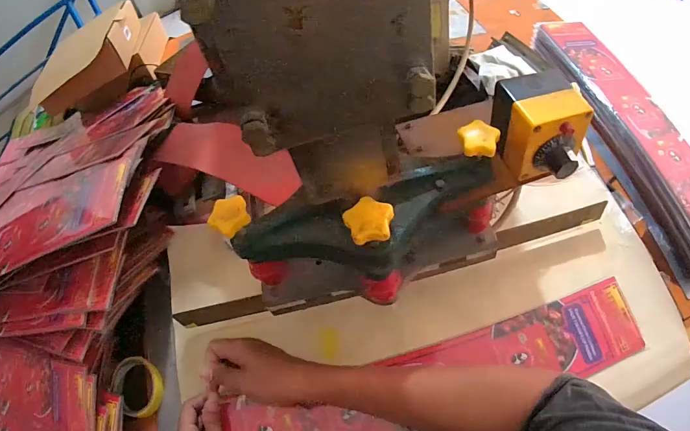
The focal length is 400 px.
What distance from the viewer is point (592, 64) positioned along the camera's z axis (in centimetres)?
59.1

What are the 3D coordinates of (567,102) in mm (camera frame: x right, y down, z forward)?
(191, -102, 299)

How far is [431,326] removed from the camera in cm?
47.5

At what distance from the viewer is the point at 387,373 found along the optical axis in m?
0.391

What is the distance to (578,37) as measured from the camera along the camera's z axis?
636 millimetres

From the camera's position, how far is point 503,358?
426 mm

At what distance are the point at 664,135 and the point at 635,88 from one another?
11.6cm

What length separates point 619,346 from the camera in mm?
389

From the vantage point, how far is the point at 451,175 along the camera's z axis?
0.349m

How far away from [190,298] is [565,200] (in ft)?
1.857

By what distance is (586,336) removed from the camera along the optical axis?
1.337 feet

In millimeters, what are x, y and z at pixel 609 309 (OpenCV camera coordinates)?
(332, 119, 415)

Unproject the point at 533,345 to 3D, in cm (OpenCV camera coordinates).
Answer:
(22.3, 15.7, 42.2)

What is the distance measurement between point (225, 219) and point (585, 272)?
44.1 centimetres

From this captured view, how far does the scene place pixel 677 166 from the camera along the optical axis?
446 millimetres
